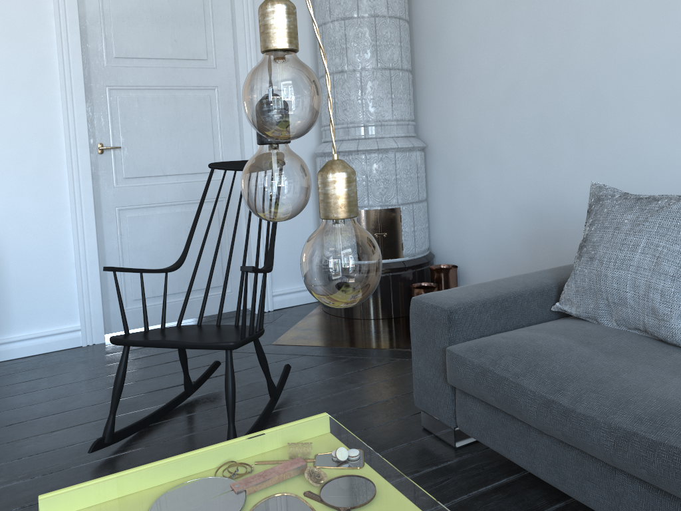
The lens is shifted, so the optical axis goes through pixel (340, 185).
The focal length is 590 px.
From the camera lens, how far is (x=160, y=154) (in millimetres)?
3608

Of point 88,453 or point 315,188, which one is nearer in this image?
point 88,453

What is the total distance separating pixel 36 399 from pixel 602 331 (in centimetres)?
235

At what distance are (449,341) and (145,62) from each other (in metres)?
2.59

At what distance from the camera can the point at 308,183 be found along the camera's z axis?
60cm

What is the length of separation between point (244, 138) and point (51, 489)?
232cm

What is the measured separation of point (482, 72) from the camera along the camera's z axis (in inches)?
131

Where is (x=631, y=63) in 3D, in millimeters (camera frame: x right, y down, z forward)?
(1251, -525, 2519)

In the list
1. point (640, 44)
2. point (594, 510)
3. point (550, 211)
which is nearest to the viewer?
point (594, 510)

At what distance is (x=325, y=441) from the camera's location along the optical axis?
10.3 metres

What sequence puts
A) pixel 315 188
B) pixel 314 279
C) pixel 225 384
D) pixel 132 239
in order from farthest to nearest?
1. pixel 315 188
2. pixel 132 239
3. pixel 225 384
4. pixel 314 279

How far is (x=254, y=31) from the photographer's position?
3.80 m

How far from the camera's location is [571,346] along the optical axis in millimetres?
1740

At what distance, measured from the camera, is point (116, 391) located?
209 centimetres

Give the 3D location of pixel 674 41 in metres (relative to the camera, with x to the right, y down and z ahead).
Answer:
(1.34, -0.58, 2.35)

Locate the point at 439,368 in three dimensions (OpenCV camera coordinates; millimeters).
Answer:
(331, 612, 1962)

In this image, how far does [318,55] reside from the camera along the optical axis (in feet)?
12.4

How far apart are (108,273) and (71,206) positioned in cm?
46

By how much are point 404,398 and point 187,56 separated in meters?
2.45

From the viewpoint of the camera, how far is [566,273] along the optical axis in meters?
2.27

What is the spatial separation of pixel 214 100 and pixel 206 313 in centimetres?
137

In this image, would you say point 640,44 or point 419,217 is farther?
point 419,217
